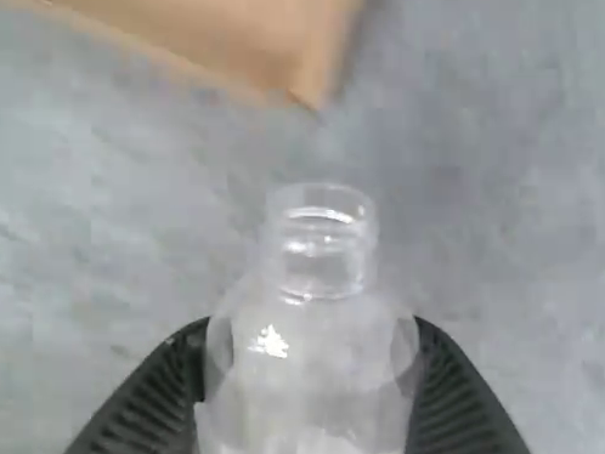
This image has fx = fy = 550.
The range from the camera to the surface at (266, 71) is 216 mm.
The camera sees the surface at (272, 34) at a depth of 219 mm.
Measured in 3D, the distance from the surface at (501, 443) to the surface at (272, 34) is 178 mm.
